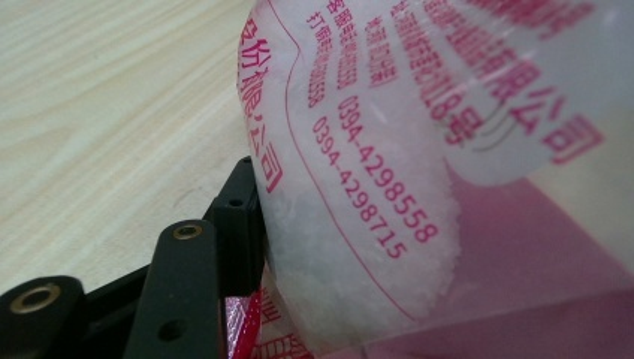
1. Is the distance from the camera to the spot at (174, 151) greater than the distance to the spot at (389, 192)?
Yes
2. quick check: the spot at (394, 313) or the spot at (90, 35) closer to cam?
The spot at (394, 313)
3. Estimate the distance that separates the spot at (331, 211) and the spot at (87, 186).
0.103 m
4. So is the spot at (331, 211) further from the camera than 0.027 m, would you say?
Yes
